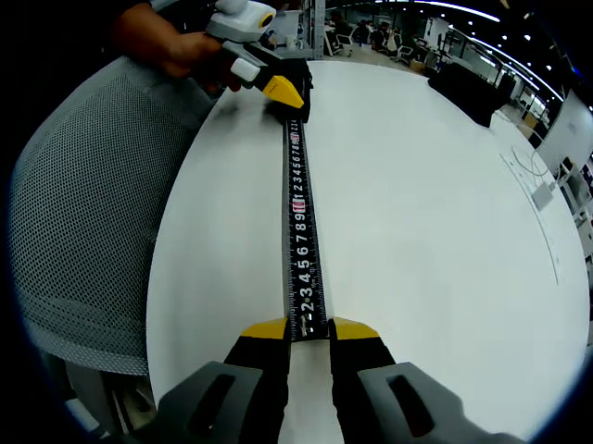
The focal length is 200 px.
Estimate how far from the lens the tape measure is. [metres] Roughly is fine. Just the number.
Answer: 0.11
